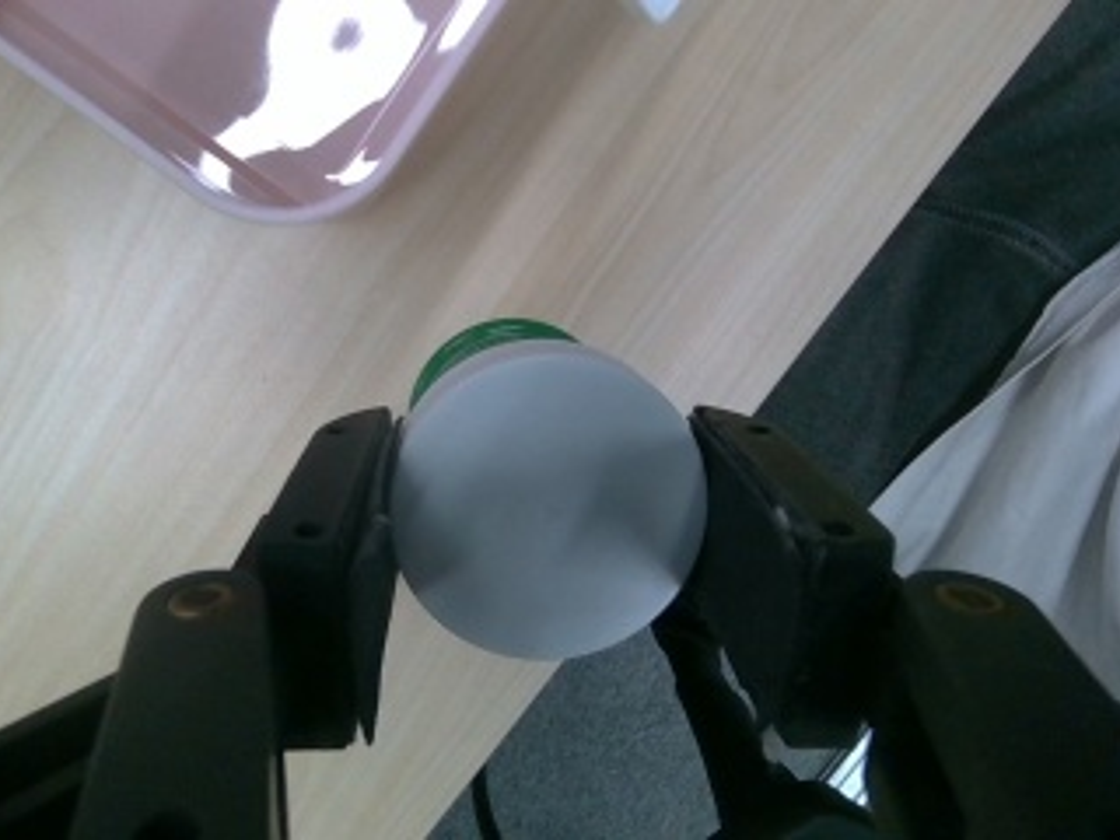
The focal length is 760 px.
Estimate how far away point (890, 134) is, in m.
0.279
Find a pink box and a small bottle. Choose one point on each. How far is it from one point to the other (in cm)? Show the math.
Pink box: pixel (271, 96), depth ≈ 24.9 cm
Small bottle: pixel (547, 481), depth ≈ 9.3 cm
Offset in the image plane ≈ 13.7 cm
Depth offset = 24.9 - 9.3 = 15.6 cm
Distance = sqrt(offset in the image plane^2 + depth offset^2) = sqrt(13.7^2 + 15.6^2) = 20.8 cm
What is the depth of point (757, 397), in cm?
29.6
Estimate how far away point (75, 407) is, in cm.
26.5
